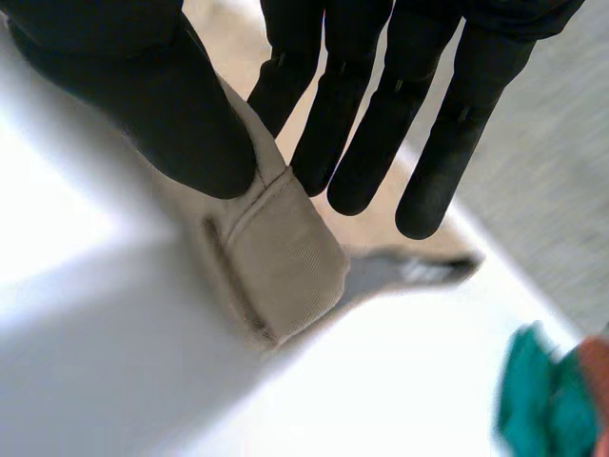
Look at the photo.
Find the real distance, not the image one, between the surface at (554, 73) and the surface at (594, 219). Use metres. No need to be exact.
0.21
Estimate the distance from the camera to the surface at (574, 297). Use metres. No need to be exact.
0.53
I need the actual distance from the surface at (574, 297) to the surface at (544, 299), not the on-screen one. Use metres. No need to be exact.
0.04
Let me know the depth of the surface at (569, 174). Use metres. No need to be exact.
0.52
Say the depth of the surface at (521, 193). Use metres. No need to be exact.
0.55
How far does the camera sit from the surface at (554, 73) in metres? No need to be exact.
0.51
